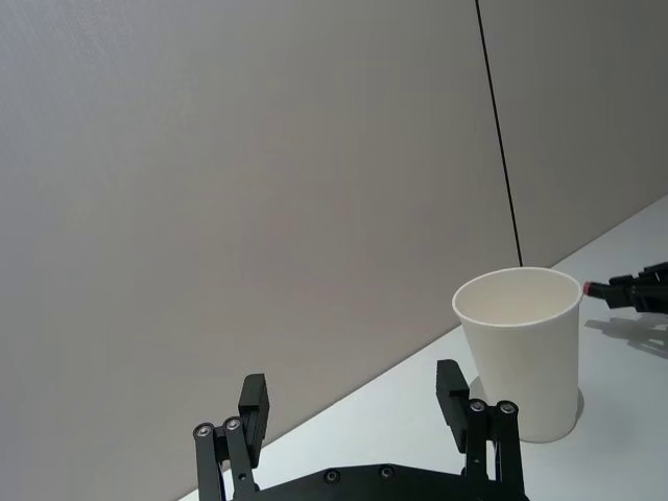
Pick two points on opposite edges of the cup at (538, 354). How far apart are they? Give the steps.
Real size ≈ 6.9 cm
Edge pixels: (472, 352), (577, 356)
Apparent size = √((577 − 472)² + (356 − 352)²) = 105 px
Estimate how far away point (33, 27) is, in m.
0.27
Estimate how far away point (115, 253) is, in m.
0.31
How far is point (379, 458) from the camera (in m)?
0.34
